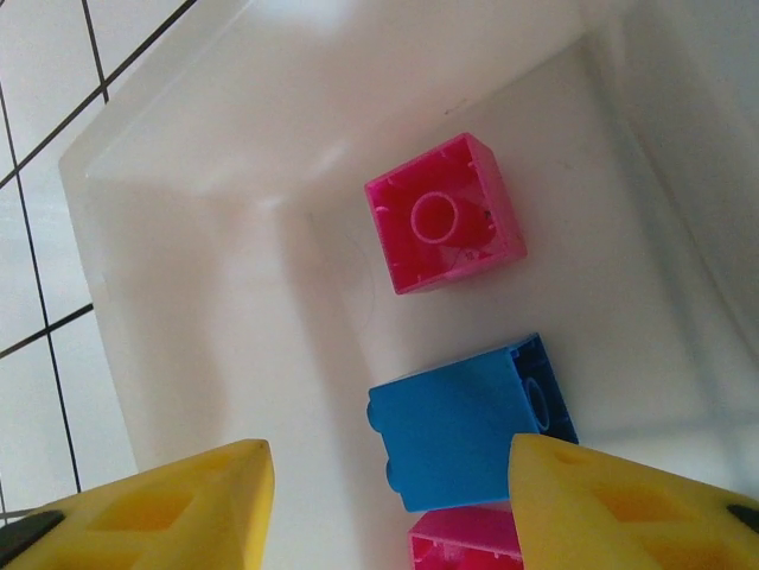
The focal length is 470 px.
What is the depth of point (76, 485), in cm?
25.9
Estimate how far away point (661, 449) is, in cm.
11.4
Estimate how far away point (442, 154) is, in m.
0.12
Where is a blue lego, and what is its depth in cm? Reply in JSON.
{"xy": [446, 420], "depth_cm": 11.7}
